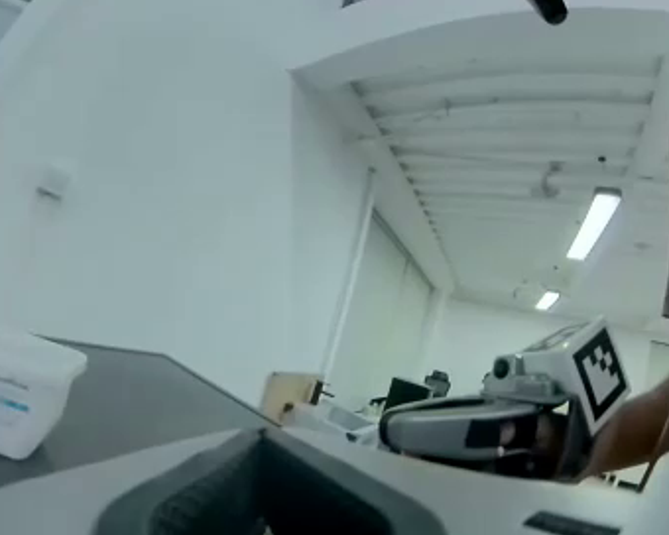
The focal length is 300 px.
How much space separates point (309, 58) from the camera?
1458 mm

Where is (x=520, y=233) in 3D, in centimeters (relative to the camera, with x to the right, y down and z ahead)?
(207.1, -39.0, 320.8)

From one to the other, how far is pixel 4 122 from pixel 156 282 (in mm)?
757

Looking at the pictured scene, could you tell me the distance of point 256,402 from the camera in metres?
1.574

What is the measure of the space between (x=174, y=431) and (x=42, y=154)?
918mm

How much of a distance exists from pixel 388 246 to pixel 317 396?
6.173 ft

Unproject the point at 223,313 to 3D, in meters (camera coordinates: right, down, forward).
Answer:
(-0.513, 0.217, 1.302)

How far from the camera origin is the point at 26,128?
0.534 m

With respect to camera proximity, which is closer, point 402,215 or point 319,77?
point 319,77

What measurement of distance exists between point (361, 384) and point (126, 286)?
2861 mm

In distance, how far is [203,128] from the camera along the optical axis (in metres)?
1.091

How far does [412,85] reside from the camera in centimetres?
179.3

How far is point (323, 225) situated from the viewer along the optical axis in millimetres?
1947

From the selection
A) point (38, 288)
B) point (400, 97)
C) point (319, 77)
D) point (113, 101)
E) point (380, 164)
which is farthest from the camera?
point (380, 164)

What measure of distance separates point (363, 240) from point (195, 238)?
4.919 ft

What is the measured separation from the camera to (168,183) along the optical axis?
3.238ft

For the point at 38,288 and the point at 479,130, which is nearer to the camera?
the point at 38,288

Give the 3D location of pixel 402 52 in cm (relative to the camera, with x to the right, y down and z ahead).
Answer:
(37.1, -102.9, 130.4)

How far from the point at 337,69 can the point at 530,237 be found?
9.341 feet

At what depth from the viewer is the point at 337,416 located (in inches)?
76.79

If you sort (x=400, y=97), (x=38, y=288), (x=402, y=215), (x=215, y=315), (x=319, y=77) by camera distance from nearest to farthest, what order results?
(x=38, y=288), (x=215, y=315), (x=319, y=77), (x=400, y=97), (x=402, y=215)

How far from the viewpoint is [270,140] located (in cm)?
143.7

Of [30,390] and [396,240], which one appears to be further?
[396,240]
